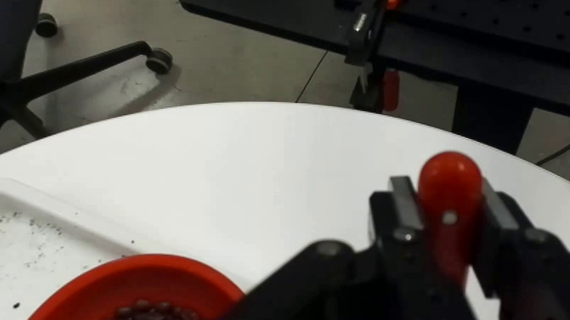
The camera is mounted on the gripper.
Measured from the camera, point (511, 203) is 5.7 inches away.
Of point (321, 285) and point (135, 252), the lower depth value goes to point (321, 285).
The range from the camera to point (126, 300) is 13.4 inches.
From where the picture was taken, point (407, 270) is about 4.2 inches away.
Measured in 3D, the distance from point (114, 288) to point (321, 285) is 10.1 inches.
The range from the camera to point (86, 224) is 14.8 inches.
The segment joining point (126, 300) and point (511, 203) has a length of 10.5 inches.
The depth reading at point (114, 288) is 13.1 inches.
